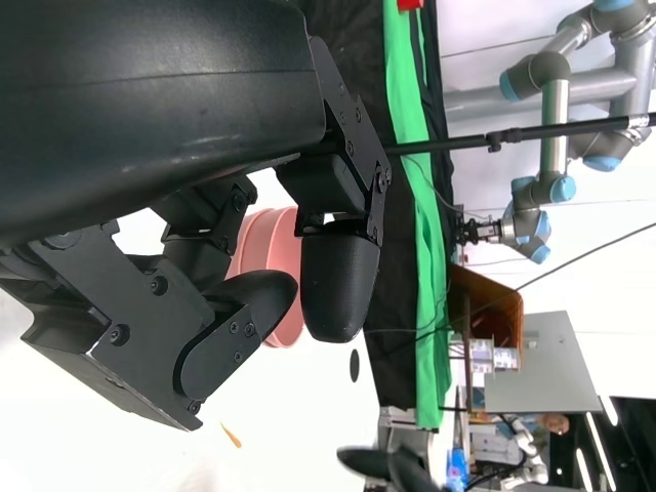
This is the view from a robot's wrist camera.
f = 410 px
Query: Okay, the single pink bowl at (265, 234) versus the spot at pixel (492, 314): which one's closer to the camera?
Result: the single pink bowl at (265, 234)
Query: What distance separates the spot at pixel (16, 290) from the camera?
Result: 82 mm
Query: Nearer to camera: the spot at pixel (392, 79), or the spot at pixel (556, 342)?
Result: the spot at pixel (392, 79)
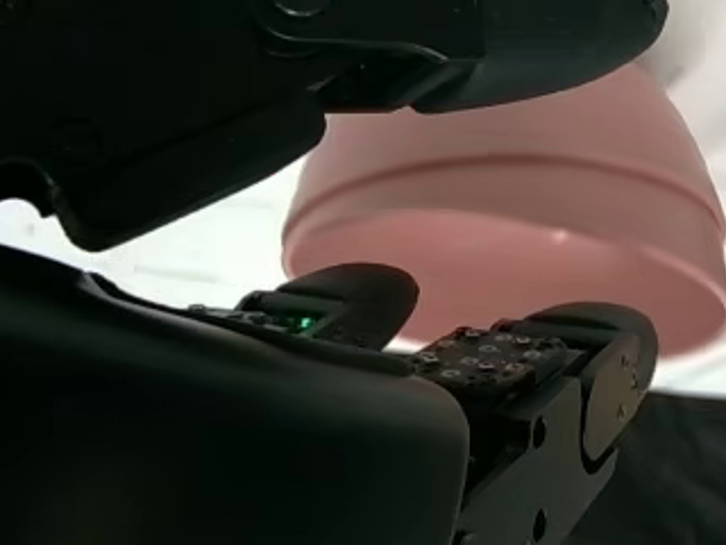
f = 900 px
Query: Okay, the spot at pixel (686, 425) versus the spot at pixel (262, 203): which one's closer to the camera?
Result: the spot at pixel (262, 203)
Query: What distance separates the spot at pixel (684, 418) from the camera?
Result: 862 mm
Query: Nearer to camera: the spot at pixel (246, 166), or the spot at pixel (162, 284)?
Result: the spot at pixel (246, 166)
